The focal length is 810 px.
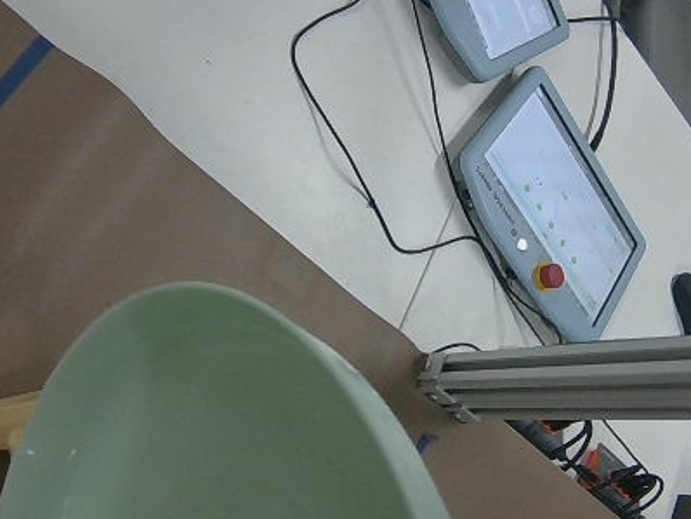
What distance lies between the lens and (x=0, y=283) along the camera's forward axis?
0.482 metres

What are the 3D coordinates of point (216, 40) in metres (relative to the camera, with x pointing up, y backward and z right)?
(0.192, -0.720, -0.112)

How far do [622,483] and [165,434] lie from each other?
82.6 cm

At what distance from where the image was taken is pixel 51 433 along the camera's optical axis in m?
0.257

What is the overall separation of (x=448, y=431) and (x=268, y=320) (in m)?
0.496

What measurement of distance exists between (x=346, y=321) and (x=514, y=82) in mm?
493

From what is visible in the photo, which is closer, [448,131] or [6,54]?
[6,54]

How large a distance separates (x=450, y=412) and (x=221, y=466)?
1.526 feet

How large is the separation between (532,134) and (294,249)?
17.50 inches

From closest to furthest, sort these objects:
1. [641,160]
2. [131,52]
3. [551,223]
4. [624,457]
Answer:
[131,52]
[551,223]
[624,457]
[641,160]

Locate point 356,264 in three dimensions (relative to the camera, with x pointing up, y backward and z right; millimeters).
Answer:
(-5, -784, 11)

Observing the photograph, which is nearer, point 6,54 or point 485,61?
point 6,54

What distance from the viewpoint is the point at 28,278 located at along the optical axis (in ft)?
1.613

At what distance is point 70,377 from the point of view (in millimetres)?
249

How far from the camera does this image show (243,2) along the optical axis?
0.744 meters

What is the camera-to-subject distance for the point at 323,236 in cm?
76.3

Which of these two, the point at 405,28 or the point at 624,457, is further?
the point at 624,457

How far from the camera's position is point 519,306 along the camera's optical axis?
92.7 centimetres

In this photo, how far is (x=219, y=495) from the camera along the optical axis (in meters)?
0.234

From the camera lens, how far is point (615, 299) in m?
0.990

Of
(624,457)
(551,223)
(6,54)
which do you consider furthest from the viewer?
(624,457)

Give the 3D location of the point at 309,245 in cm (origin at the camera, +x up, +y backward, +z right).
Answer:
(1.3, -75.2, -3.2)

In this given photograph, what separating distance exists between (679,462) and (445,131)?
59.7 centimetres
